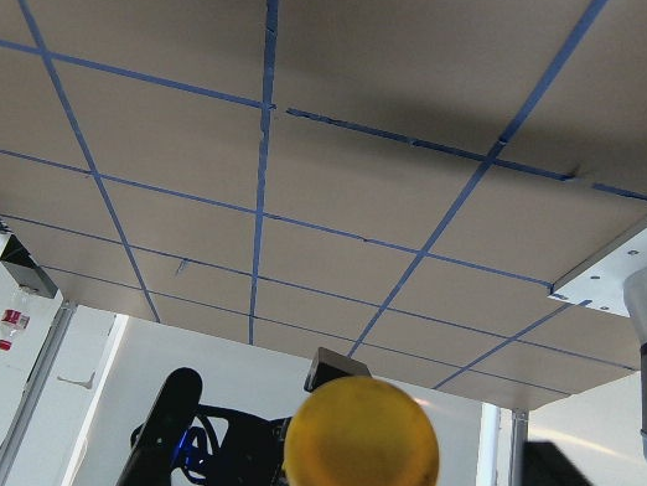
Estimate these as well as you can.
The depth at point (410,356) is 123.9 cm.
Of point (443,25) and point (631,175), the camera is farther from point (631,175).
Seen from the camera, point (610,130) lies at a depth of 54.4 cm.
The estimated depth of point (439,50) from the camera is 49.6 cm.
Point (439,50) and point (443,25) are 2.7 cm apart.
